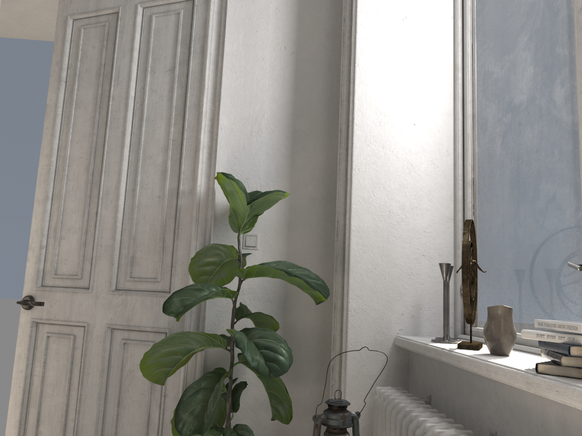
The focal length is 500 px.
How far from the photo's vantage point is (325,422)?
1152 millimetres

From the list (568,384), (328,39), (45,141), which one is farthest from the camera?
(45,141)

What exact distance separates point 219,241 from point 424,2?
1494mm

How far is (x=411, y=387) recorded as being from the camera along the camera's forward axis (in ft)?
6.83

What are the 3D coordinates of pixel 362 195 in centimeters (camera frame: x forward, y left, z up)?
(220, -31, 12)

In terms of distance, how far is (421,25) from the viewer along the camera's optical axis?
2.33 meters

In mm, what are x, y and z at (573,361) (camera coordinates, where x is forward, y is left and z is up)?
(1016, -569, -282)

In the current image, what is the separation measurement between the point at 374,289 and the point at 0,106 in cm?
4284

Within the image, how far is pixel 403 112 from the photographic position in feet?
7.44

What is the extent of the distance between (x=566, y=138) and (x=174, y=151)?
182 cm

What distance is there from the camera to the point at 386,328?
2.12m

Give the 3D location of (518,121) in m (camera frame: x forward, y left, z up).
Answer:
(1.80, -0.81, 0.36)

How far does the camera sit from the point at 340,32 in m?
2.70

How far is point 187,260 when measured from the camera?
2.48m

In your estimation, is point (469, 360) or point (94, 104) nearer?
point (469, 360)

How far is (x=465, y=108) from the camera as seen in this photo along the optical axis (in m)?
2.23

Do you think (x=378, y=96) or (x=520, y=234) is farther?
(x=378, y=96)

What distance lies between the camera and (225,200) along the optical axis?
2518mm

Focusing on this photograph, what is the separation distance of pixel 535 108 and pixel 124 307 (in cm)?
204

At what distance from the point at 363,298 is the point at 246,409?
80 centimetres

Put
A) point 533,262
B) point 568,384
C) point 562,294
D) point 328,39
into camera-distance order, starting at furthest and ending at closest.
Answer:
point 328,39 > point 533,262 > point 562,294 > point 568,384

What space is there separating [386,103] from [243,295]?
3.70ft

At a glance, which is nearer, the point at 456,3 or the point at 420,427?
the point at 420,427
